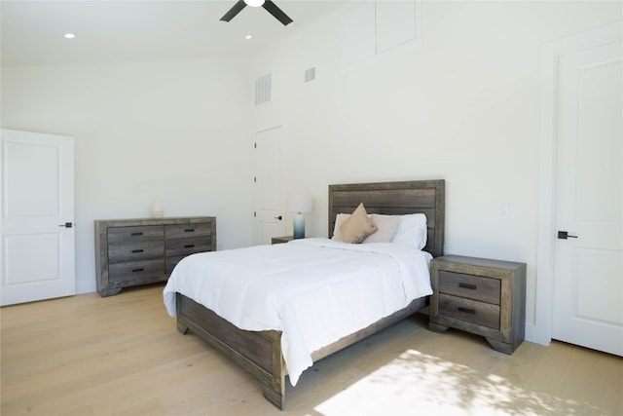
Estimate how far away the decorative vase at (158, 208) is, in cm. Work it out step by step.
Opposite edges: (157, 198), (157, 217)
Actual span: about 29.2 cm
Span in pixels = 217 - 198 = 19 px
Focal length: about 320 px
Distance = focal length * actual span / span in pixels = 320 * 29.2 / 19 = 491.8 cm
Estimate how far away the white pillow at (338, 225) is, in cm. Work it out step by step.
Opposite edges: (344, 213), (335, 240)
Actual span: about 34.5 cm
Span in pixels = sqrt((344 - 335)^2 + (240 - 213)^2) = 28 px
Distance = focal length * actual span / span in pixels = 320 * 34.5 / 28 = 394.3 cm
